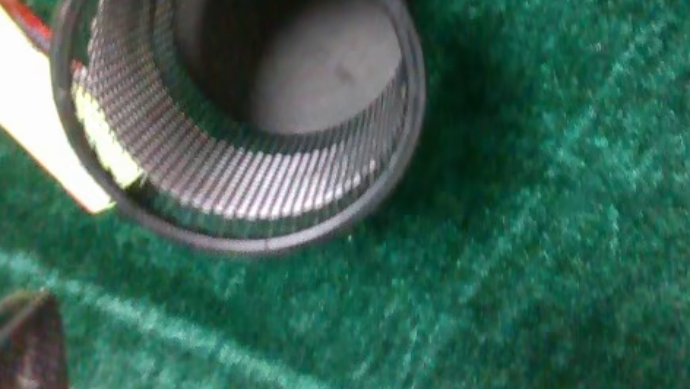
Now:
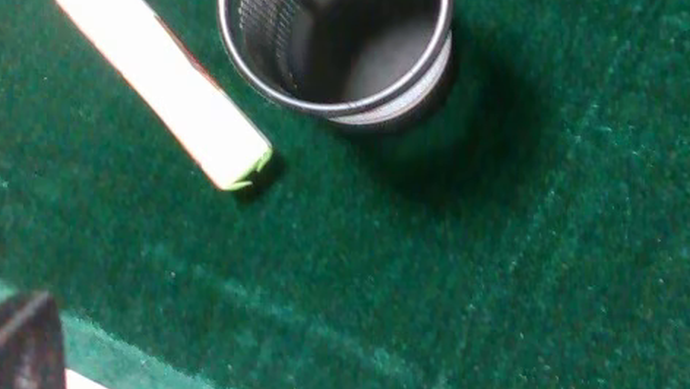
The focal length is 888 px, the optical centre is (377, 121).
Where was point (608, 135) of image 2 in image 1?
[603, 150]
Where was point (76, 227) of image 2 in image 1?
out of view
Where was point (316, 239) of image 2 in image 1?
[224, 257]
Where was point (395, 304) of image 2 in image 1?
[323, 332]
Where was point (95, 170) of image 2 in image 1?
out of view
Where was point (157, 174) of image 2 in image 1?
[5, 171]
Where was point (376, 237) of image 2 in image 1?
[301, 258]
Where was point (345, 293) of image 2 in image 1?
[262, 318]
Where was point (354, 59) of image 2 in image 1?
[271, 43]
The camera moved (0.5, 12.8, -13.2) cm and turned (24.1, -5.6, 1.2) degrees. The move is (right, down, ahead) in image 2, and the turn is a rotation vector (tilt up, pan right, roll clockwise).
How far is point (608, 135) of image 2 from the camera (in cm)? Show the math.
Match in image 1: (603, 150)
Lens distortion: small
With the camera's turn undone = (603, 150) rotated by (-24.1, 5.6, -1.2) degrees = (736, 555)
Shift in y = 555 - 135 = 420 px
Pixels from centre = 555 - 121 = 434 px
Depth = (focal length * move down - pixels from centre * move ahead) / shift = (888 * 12.8 - 434 * (-13.2)) / 420 = (11366.4 - (-5728.8)) / 420 = 17095.2 / 420 = 40.7 cm
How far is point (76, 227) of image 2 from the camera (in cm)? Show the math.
Match in image 1: out of view, so can't triangulate
Depth by eye: about 43.4 cm
